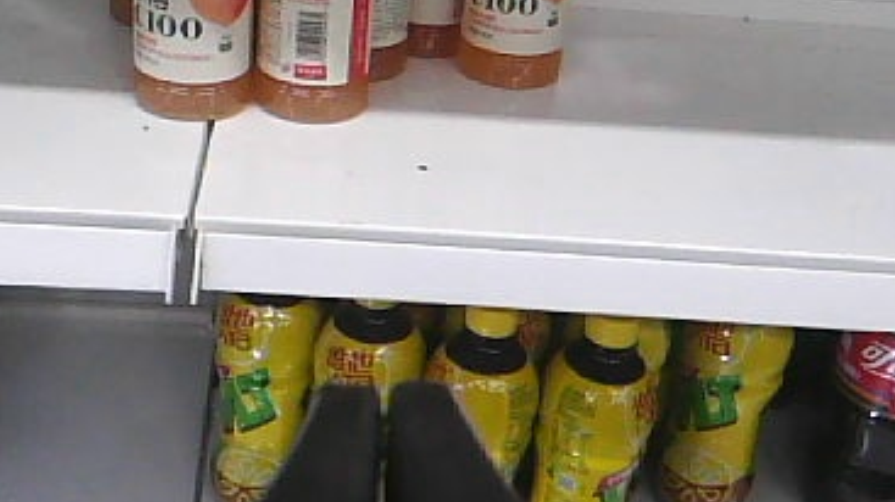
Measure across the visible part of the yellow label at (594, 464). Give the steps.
True size: about 5.6 cm
Edges: (537, 451), (632, 473)
Apparent size = sqrt((632 - 537)^2 + (473 - 451)^2) = 98 px
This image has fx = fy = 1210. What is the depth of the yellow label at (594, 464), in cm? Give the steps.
Distance = focal length * true size / apparent size = 1210 * 5.6 / 98 = 69.1 cm
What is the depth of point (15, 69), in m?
0.682
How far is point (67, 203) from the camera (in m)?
0.557
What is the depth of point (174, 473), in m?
0.832
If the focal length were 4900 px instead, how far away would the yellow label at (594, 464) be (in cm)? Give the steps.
Distance = focal length * true size / apparent size = 4900 * 5.6 / 98 = 280.0 cm
